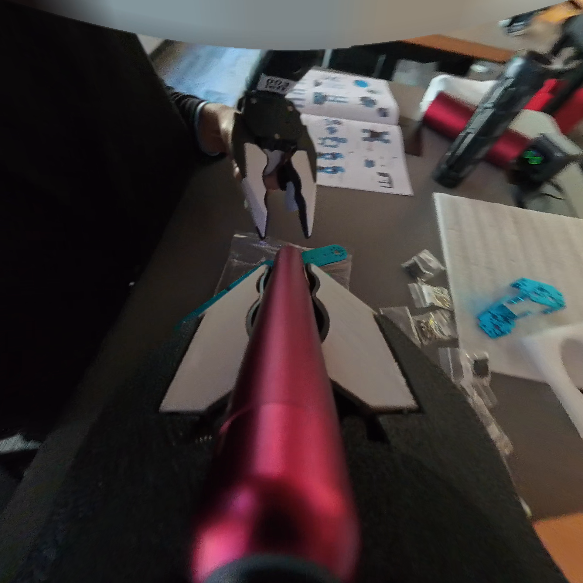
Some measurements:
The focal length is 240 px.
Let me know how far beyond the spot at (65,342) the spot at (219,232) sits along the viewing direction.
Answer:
about 12.0 cm
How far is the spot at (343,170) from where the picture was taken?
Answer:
about 45.6 cm
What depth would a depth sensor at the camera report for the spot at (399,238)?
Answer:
about 39.5 cm
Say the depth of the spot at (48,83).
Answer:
about 18.7 cm
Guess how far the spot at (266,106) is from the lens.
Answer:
about 27.1 cm
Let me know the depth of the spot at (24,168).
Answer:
about 18.1 cm
